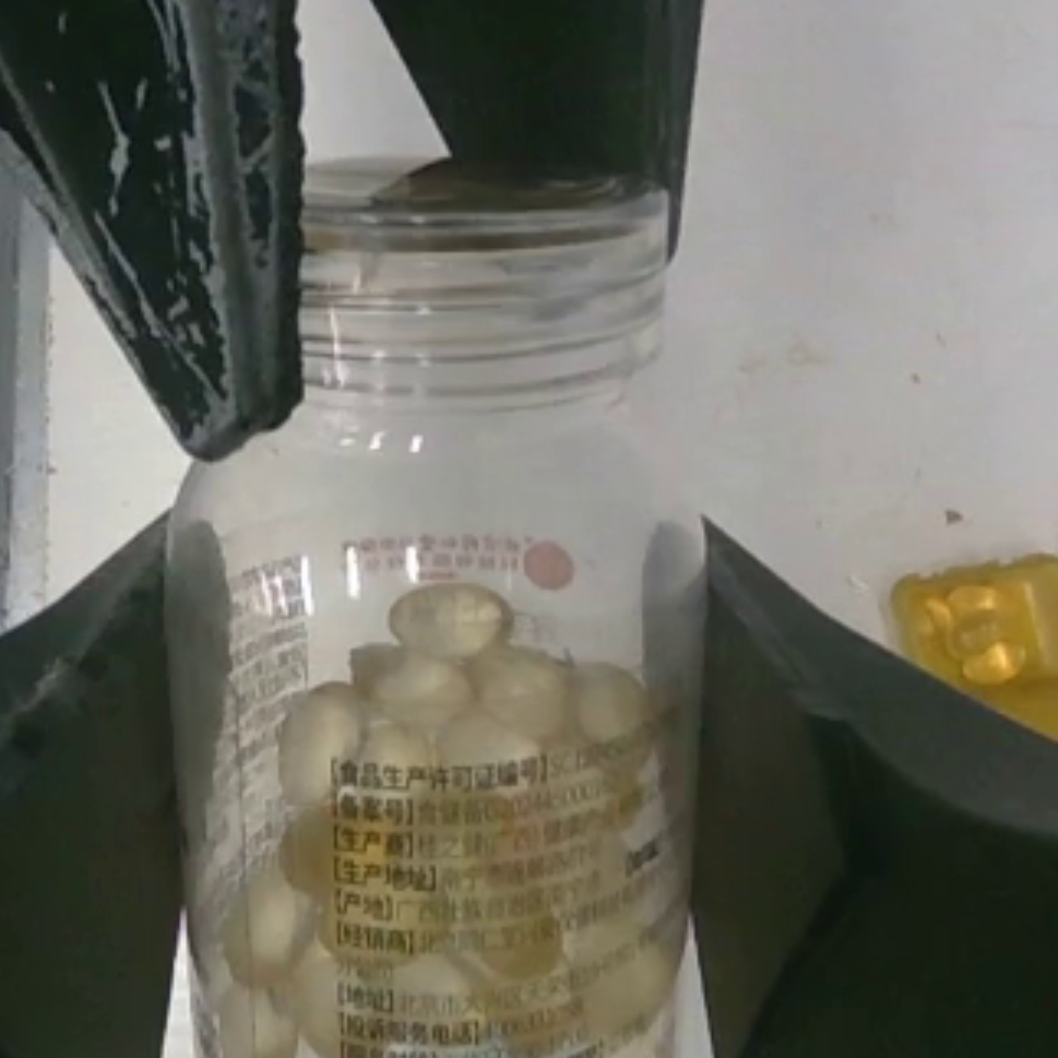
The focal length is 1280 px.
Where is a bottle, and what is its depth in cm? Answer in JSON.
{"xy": [437, 584], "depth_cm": 10.1}
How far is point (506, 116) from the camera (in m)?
0.129
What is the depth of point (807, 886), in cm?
8.7
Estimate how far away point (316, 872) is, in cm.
10.4
